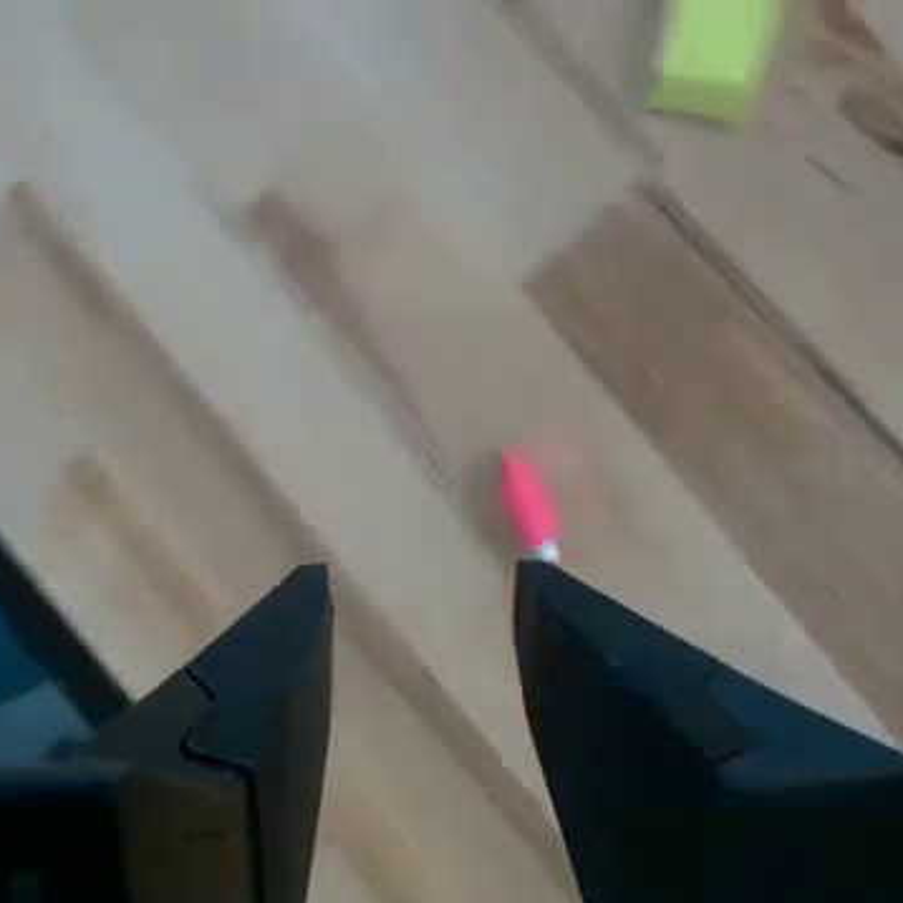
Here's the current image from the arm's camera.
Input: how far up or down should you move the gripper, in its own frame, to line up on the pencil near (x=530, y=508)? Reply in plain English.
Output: The up/down offset of the pencil near (x=530, y=508) from the tool axis, in the tool frame, is 0.030m down.
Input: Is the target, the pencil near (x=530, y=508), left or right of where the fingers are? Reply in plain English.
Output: Compared with the jaws, the pencil near (x=530, y=508) is off to the right.
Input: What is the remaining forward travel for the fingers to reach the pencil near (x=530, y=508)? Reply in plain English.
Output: For the fingertips to be even with the pencil near (x=530, y=508), the arm must advance 0.097m.
